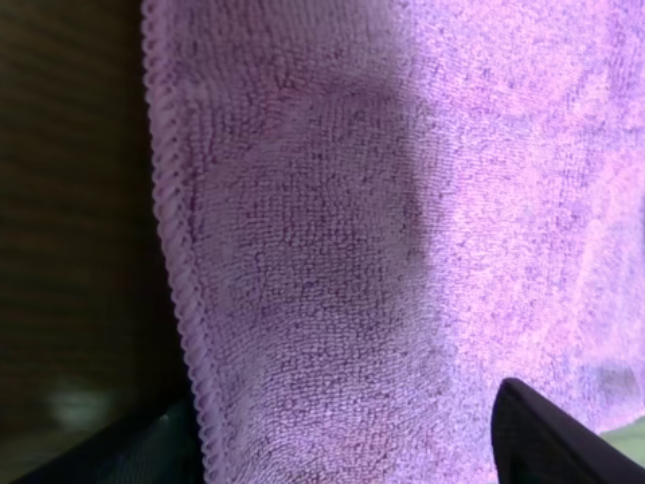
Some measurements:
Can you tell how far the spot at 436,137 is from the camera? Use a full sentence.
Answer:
The z-distance from the camera to the spot at 436,137 is 121 millimeters.
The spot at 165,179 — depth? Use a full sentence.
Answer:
The spot at 165,179 is at a depth of 87 millimeters.
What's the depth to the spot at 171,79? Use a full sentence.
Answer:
In camera coordinates, the spot at 171,79 has a depth of 85 millimeters.
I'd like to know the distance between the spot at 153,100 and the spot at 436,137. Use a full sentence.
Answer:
In the real scene, the spot at 153,100 and the spot at 436,137 are separated by 74 millimeters, point to point.
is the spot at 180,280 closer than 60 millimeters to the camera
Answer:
no
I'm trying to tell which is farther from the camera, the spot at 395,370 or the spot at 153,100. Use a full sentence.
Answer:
Between the spot at 395,370 and the spot at 153,100, the greater distance from the camera belongs to the spot at 395,370.
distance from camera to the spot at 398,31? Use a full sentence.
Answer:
The camera is separated from the spot at 398,31 by 108 millimeters.
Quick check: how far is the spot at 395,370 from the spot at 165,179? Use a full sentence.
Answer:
A string stretched from the spot at 395,370 to the spot at 165,179 would measure 80 millimeters.
